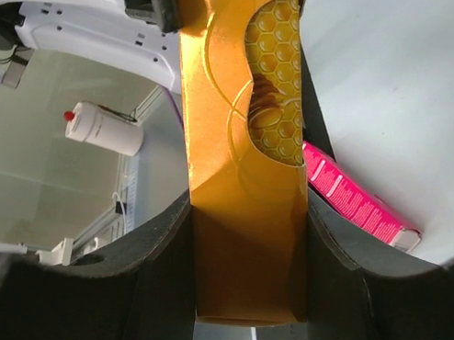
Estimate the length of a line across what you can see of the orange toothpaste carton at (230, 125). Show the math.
Actual span ≈ 3.6 cm
Edge pixels: (184, 125), (301, 125)
Span in pixels = 301 − 184 = 117 px
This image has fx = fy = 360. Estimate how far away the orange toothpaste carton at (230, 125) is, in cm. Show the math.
Distance = focal length × actual span ÷ span in pixels = 360 × 3.6 ÷ 117 = 11.1 cm
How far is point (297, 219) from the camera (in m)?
0.112
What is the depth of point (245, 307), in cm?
11.3
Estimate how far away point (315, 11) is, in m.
0.547
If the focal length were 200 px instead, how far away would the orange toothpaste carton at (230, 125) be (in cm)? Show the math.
Distance = focal length × actual span ÷ span in pixels = 200 × 3.6 ÷ 117 = 6.2 cm
